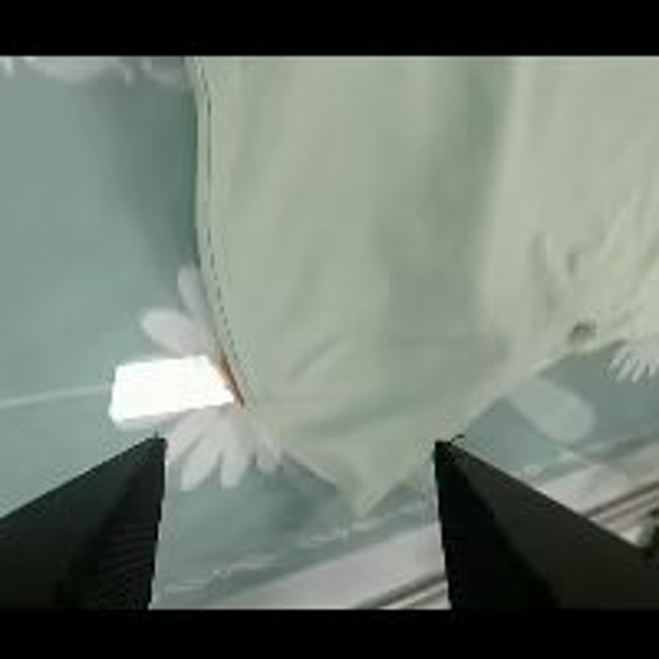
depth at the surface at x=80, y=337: 0.257 m
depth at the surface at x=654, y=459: 0.604 m
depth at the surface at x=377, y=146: 0.304 m
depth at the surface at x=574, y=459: 0.518 m
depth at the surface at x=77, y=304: 0.251 m
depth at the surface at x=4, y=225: 0.227 m
